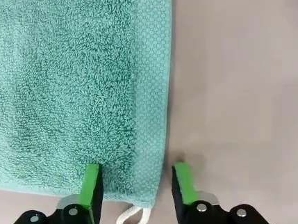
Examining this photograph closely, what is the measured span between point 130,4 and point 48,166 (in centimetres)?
11.4

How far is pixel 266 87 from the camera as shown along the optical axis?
5.28 inches

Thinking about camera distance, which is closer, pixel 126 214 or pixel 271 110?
pixel 271 110

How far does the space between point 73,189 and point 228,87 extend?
0.119m

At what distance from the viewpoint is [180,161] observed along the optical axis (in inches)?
5.92

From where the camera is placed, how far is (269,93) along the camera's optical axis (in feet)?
0.444

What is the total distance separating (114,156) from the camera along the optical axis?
150 mm

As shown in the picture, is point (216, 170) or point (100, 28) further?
point (216, 170)

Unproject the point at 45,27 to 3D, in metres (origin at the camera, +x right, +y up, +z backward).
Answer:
(-0.057, 0.047, -0.126)

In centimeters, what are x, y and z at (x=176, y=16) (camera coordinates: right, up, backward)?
(1.4, 4.9, -12.4)

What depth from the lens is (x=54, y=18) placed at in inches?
4.90

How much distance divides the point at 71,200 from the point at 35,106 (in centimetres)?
6.2

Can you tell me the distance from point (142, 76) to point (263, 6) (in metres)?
0.078

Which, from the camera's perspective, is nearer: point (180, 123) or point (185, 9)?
point (185, 9)

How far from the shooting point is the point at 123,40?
0.128 m

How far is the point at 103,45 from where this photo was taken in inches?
5.10

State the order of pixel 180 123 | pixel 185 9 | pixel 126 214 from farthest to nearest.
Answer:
pixel 126 214 → pixel 180 123 → pixel 185 9

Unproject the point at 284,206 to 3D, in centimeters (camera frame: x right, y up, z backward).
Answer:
(10.3, -7.1, -16.2)

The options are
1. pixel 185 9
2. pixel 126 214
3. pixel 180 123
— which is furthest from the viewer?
pixel 126 214

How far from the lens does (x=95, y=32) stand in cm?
12.7

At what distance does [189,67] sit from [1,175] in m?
0.152

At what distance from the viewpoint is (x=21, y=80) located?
136 millimetres

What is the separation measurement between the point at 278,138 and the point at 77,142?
12.6 centimetres
